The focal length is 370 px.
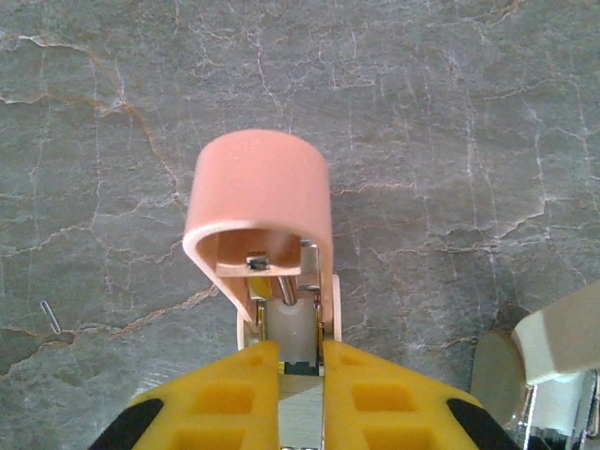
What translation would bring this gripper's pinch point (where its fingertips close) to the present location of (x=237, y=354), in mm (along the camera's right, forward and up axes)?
(-15, -11, 5)

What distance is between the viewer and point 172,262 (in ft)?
0.396

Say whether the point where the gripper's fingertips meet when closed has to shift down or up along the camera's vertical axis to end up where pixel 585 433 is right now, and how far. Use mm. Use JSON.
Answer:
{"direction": "down", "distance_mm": 20}

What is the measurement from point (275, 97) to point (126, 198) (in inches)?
2.34

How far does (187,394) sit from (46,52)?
0.122 meters

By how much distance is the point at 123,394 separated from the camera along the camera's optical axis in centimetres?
12.3

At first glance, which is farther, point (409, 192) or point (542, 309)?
point (409, 192)

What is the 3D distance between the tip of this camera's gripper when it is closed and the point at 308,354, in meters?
0.005

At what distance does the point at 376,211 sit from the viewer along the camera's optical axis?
11.7 centimetres

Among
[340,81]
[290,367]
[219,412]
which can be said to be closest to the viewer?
[219,412]

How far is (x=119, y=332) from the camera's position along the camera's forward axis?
0.122 meters

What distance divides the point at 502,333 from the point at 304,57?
10.2cm

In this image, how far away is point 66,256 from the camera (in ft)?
0.402

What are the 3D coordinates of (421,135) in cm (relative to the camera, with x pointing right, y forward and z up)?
(3.7, 11.6, 2.7)

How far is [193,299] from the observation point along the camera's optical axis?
0.121 m

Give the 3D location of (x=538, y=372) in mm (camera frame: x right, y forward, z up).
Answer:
(56, 87, -36)

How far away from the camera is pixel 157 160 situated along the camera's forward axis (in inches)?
4.73

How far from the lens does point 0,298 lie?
0.124m

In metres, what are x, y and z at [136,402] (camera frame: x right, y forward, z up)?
(-0.029, 0.063, -0.032)

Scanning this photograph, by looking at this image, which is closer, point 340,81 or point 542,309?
point 542,309

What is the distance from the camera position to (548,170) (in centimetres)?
11.4

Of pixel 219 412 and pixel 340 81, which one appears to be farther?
pixel 340 81

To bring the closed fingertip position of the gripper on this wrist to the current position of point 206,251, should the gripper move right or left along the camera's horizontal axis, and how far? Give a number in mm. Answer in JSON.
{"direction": "left", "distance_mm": 17}

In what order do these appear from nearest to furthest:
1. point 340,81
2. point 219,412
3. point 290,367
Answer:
point 219,412 → point 290,367 → point 340,81

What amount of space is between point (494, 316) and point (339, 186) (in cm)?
6.4

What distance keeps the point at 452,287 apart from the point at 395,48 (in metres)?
0.078

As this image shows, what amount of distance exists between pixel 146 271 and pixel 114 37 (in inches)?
3.07
